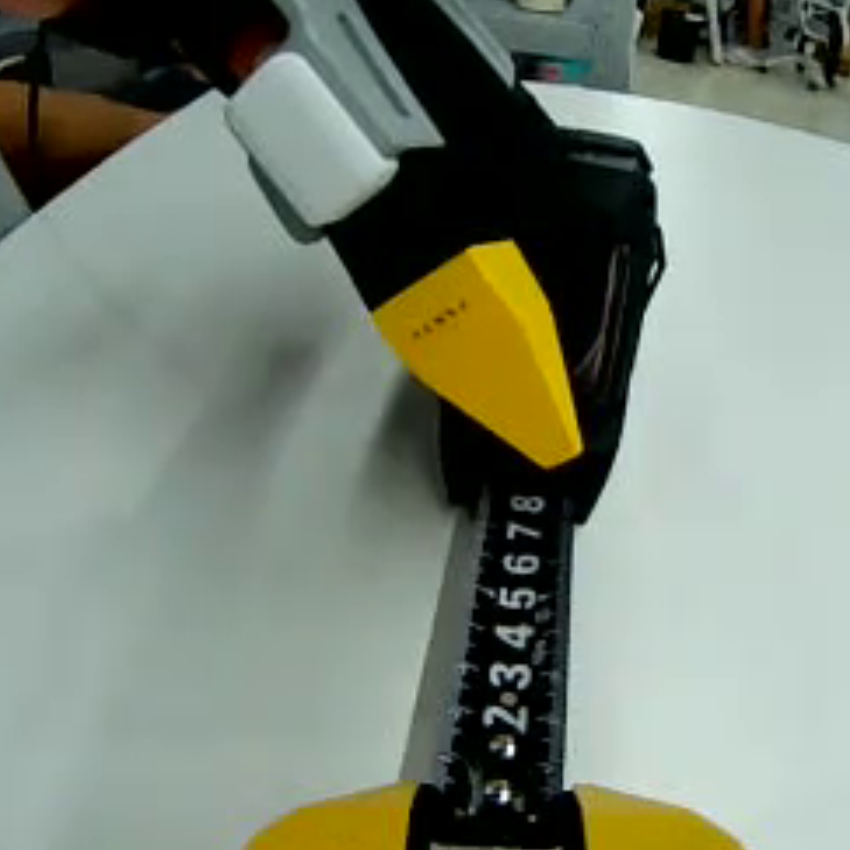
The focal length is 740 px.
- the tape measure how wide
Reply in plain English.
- The tape measure is roughly 1.9 centimetres across.
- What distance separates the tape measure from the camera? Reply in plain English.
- Along the camera's viewing axis, the tape measure is 12.9 centimetres out.
